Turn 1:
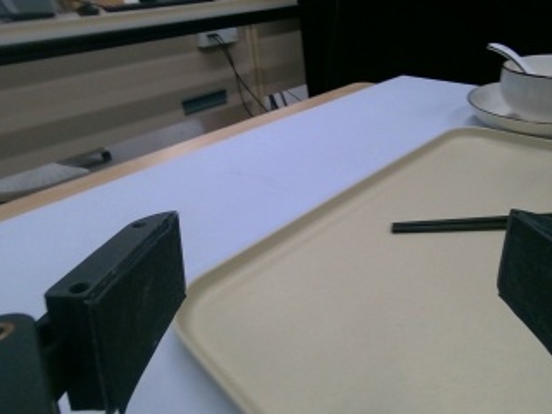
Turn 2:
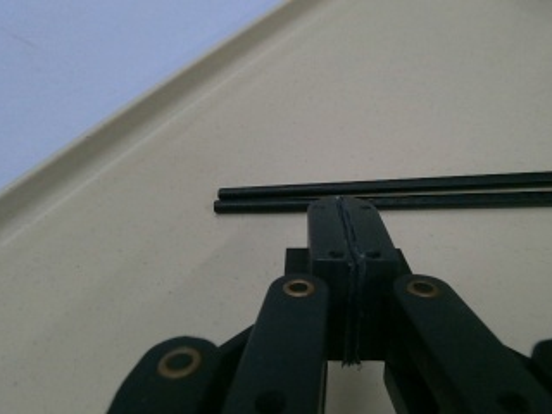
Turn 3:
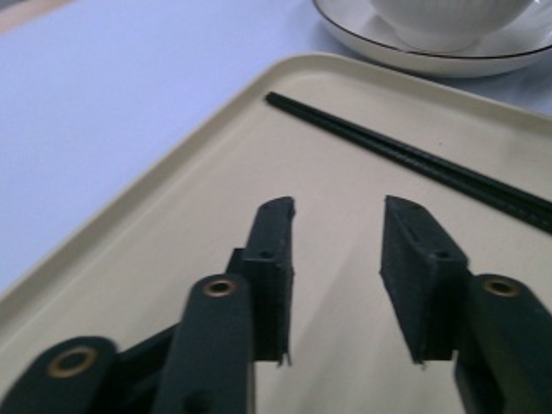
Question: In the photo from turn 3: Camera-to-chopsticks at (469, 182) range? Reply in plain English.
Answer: Estimated at 17.6 centimetres.

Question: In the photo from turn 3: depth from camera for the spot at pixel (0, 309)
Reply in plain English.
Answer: 14.6 centimetres.

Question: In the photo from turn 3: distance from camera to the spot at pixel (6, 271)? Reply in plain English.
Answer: I'd estimate 17.0 centimetres.

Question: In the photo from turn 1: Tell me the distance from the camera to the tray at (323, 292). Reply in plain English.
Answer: Depth: 23.4 centimetres.

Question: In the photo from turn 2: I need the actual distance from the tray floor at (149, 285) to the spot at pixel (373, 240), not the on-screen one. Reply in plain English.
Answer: Around 8.6 centimetres, point to point.

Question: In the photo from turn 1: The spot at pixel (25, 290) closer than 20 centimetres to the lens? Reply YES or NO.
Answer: NO.

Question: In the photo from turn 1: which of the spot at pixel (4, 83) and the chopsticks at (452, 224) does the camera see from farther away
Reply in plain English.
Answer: I think the spot at pixel (4, 83).

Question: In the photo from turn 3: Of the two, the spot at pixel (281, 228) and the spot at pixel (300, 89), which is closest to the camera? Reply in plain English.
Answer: Going with the spot at pixel (281, 228).

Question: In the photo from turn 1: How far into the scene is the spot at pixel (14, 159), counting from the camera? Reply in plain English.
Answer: The spot at pixel (14, 159) sits about 123.0 centimetres away.

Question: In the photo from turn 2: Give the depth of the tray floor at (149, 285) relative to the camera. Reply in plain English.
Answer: Roughly 13.2 centimetres from the viewpoint.

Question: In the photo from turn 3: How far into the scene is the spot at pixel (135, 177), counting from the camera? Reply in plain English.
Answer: Looks like 20.0 centimetres.

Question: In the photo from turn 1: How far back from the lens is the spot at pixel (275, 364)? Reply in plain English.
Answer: It's 19.4 centimetres away.

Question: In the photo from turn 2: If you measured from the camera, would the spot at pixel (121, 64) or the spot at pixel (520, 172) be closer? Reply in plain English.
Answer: The spot at pixel (520, 172) is closer to the camera.

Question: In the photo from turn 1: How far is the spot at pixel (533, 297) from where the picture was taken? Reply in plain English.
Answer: The depth is 8.1 centimetres.

